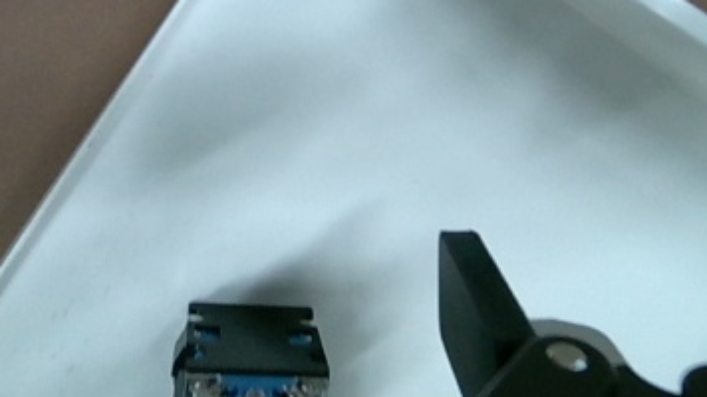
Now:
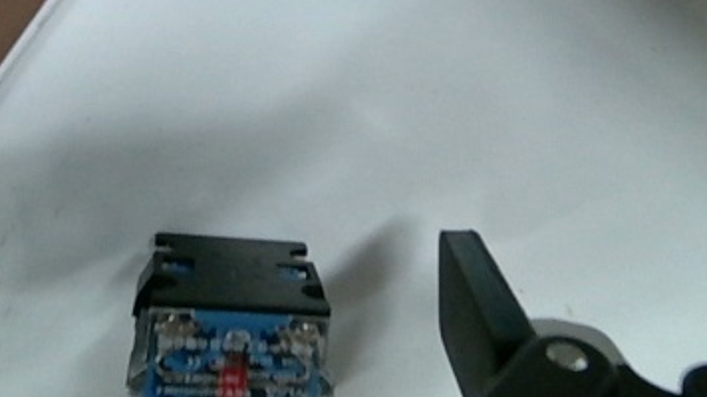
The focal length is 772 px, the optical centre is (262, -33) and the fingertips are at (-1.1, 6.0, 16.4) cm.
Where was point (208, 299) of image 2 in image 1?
[231, 364]
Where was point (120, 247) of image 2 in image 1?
[159, 316]
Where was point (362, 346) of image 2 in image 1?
[358, 395]
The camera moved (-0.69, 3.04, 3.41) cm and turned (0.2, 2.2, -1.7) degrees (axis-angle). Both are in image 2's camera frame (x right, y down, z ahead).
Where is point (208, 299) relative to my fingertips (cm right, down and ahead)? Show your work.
Match in image 1: (231, 364)
Lens distortion: small
With the camera's turn undone = (231, 364) rotated by (-0.2, -2.2, 1.7) degrees = (189, 367)
Shift in y = 367 − 299 = 68 px
Pixels from centre = 367 − (-33) = 400 px
Depth = (focal length × move down − pixels from centre × move ahead) / shift = (772 × 3.04 − 400 × 3.41) / 68 = (2346.88 − 1364) / 68 = 982.88 / 68 = 14.5 cm
Right of the camera = (x − centre x) × depth / focal length = (208 − 262) × 14.5 / 772 = -1.0 cm
Down from the camera = (y − centre y) × depth / focal length = (299 − (-33)) × 14.5 / 772 = 6.2 cm
Offset = (right, down, depth) − fingertips = (-1.0, 6.2, 14.5) − (-1.1, 6.0, 16.4) = (0.1, 0.2, -1.9) cm
Between the fingers? yes
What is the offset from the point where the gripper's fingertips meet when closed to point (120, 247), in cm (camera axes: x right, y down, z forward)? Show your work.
Match in image 1: (159, 316)
Lens distortion: small
With the camera's turn undone = (159, 316) rotated by (-0.2, -2.2, 1.7) degrees = (118, 318)
Shift in y = 318 − 247 = 71 px
Pixels from centre = 318 − (-33) = 351 px
Depth = (focal length × move down − pixels from centre × move ahead) / shift = (772 × 3.04 − 351 × 3.41) / 71 = (2346.88 − 1196.91) / 71 = 1149.97 / 71 = 16.2 cm
Right of the camera = (x − centre x) × depth / focal length = (120 − 262) × 16.2 / 772 = -3.0 cm
Down from the camera = (y − centre y) × depth / focal length = (247 − (-33)) × 16.2 / 772 = 5.9 cm
Offset = (right, down, depth) − fingertips = (-3.0, 5.9, 16.2) − (-1.1, 6.0, 16.4) = (-1.9, -0.1, -0.2) cm
Between the fingers? yes
